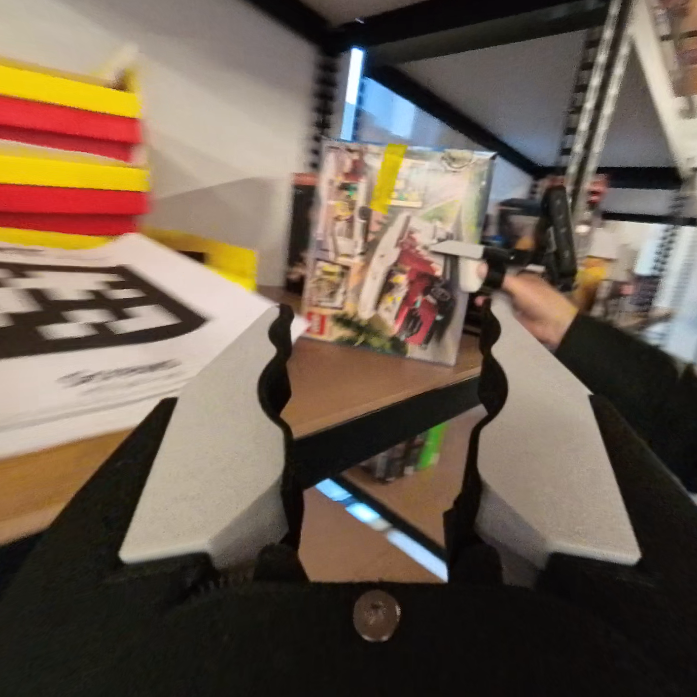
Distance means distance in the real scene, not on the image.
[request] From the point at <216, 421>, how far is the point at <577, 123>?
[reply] ~0.703 meters
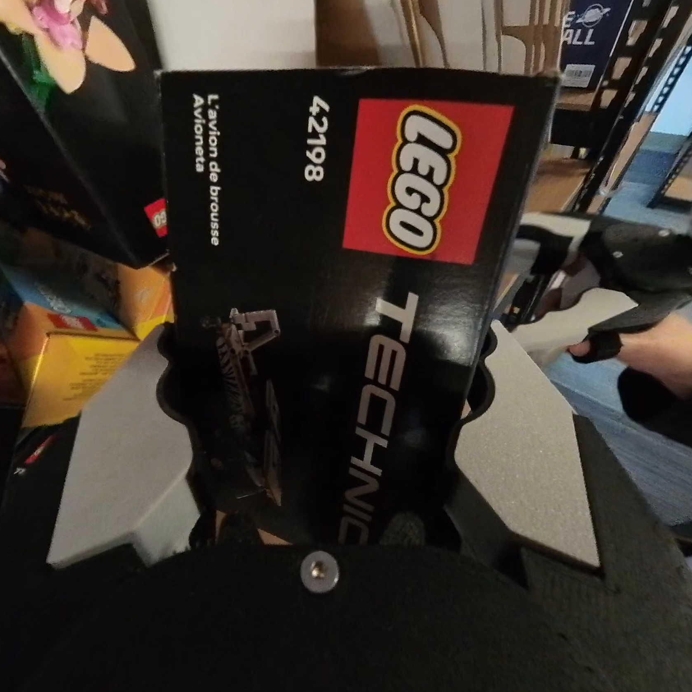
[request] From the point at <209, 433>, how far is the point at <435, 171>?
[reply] ~0.102 meters
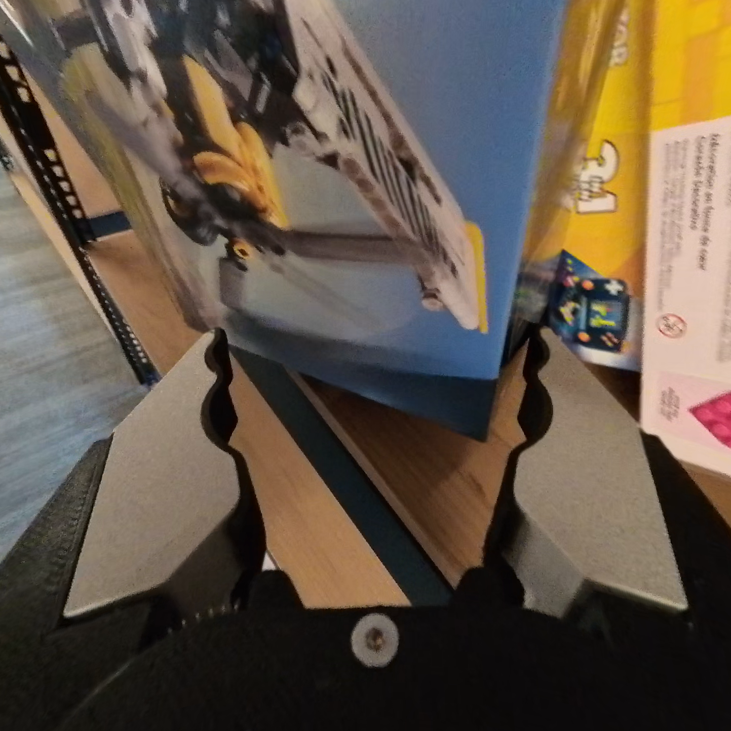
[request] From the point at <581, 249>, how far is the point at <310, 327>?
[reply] ~0.135 meters
